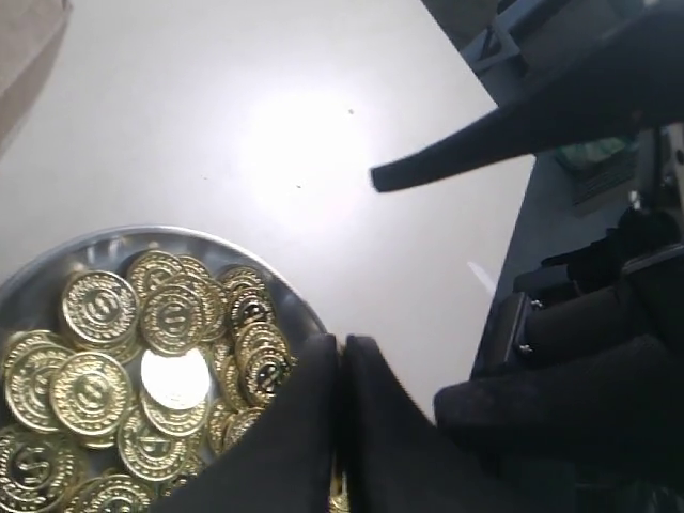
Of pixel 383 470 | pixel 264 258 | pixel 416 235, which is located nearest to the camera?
pixel 383 470

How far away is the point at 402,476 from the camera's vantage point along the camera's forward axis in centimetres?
6.6

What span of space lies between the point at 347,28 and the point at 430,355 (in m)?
0.361

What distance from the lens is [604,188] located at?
11.455 ft

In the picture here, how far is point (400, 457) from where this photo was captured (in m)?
0.071

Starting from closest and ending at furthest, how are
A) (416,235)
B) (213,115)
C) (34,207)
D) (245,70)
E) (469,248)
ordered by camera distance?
(34,207) < (213,115) < (245,70) < (416,235) < (469,248)

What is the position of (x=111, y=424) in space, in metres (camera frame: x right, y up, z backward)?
(-0.094, -0.079, -0.219)

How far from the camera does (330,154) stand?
1.434 ft

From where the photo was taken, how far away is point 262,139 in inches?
15.12

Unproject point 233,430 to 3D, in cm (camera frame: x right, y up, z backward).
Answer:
(-5.2, -9.7, -26.0)

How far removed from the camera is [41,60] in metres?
0.165

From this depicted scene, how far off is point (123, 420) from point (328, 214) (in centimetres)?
21.4

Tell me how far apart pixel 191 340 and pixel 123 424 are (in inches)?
2.00

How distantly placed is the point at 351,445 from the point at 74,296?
0.181 metres

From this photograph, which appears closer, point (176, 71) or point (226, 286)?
point (226, 286)

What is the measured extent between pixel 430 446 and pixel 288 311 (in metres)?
0.241

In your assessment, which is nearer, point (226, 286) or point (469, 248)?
point (226, 286)

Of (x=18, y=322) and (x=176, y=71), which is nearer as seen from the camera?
(x=18, y=322)

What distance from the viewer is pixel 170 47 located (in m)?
0.360

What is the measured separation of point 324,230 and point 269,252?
0.200 feet

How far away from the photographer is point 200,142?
339 millimetres

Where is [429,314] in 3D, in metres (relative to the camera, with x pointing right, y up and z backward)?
(0.073, -0.067, -0.429)

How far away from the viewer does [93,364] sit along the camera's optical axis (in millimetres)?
225
